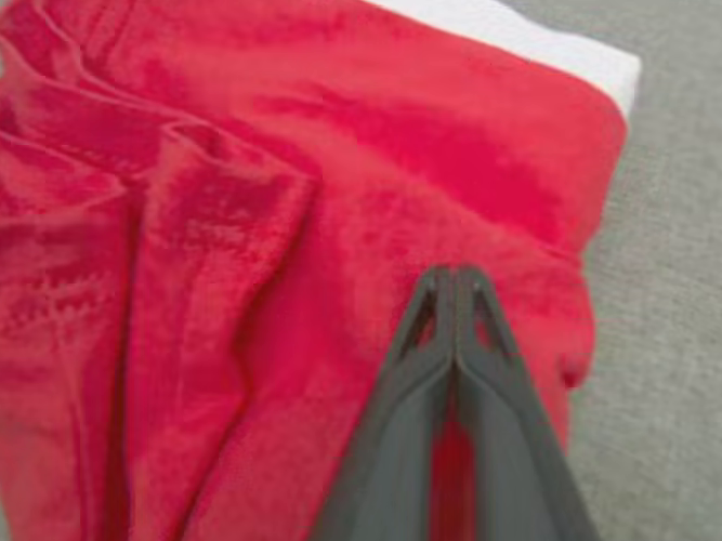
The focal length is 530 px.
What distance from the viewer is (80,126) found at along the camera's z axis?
125 millimetres

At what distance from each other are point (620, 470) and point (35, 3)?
0.171 metres

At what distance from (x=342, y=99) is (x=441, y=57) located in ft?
0.084

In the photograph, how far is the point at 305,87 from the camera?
123 mm

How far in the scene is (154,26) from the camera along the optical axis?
5.23 inches

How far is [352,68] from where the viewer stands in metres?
0.125

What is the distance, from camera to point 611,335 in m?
0.128

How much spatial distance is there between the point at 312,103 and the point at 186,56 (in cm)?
3.3

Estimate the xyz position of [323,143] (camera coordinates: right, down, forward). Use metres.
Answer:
(-0.008, -0.028, 0.120)

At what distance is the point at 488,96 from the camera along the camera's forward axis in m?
0.117

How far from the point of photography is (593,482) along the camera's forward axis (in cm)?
11.5

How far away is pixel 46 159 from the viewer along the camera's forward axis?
127mm

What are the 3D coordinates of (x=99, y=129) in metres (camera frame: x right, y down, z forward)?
(-0.056, -0.031, 0.125)

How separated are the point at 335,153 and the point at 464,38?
0.141 feet

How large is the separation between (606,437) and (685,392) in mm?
24

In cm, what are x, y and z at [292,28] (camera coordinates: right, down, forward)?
(-1.6, -5.9, 13.1)

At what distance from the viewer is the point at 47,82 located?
126 millimetres
